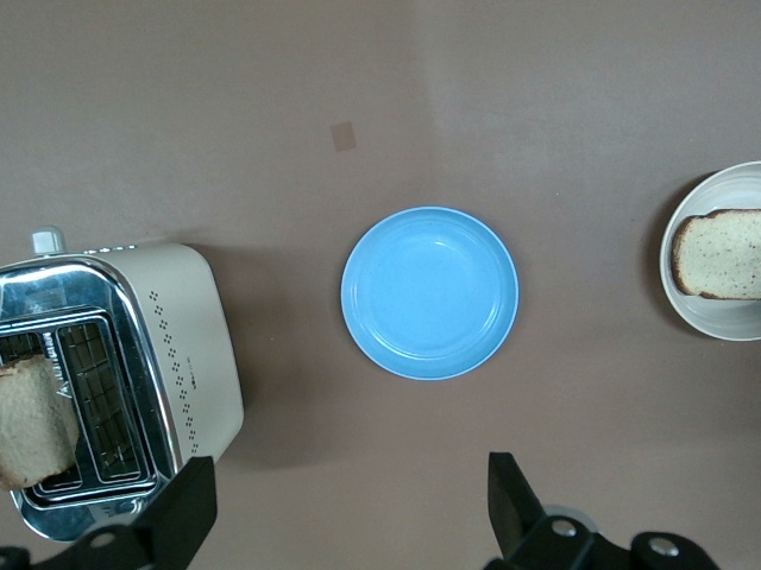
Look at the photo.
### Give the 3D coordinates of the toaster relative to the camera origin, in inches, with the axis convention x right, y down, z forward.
(-8.1, 1.1, 14.5)

